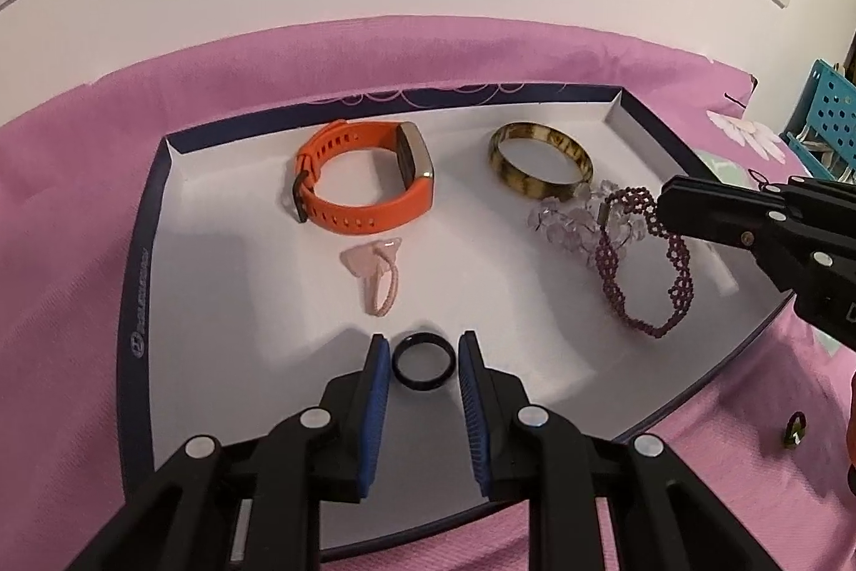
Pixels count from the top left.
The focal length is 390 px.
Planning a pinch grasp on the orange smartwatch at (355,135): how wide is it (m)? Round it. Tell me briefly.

The orange smartwatch at (355,135) is roughly 0.06m across.

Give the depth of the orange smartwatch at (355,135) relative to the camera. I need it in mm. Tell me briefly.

From where the picture was taken, the orange smartwatch at (355,135) is about 192mm away.

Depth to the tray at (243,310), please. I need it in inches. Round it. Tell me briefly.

The z-distance from the camera to the tray at (243,310) is 5in.

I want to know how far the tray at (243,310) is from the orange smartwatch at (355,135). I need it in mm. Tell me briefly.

distance from the tray at (243,310) to the orange smartwatch at (355,135) is roughly 105mm

